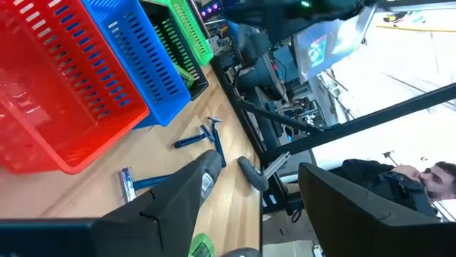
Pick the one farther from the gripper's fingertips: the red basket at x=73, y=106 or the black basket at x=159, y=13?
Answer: The black basket.
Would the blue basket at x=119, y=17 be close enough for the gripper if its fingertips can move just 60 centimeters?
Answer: Yes.
